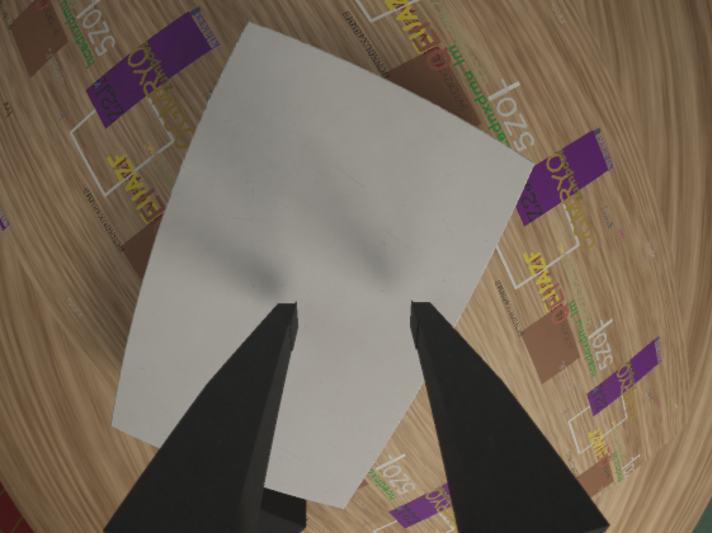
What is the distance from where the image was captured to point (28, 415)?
226 millimetres

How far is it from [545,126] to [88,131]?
26.5 centimetres

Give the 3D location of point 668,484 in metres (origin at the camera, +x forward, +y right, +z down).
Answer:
(0.322, 0.360, 0.253)

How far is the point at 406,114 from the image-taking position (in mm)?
160

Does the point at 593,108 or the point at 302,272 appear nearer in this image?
the point at 302,272

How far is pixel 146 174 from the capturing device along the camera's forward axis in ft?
0.646

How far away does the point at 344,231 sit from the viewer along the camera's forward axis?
0.558 feet

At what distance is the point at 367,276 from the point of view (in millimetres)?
176

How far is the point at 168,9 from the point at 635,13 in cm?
30.3

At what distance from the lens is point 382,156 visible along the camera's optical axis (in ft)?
0.537

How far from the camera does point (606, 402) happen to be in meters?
0.268

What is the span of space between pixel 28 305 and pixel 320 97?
231 millimetres

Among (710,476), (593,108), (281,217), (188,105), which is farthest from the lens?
(710,476)

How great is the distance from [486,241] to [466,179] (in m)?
0.030

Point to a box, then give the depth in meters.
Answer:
(321, 234), 0.169 meters

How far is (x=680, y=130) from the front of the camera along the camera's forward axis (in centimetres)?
22.1

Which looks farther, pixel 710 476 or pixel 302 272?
pixel 710 476

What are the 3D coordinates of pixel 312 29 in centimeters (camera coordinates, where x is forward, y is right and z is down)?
(18.7, -2.3, -12.4)
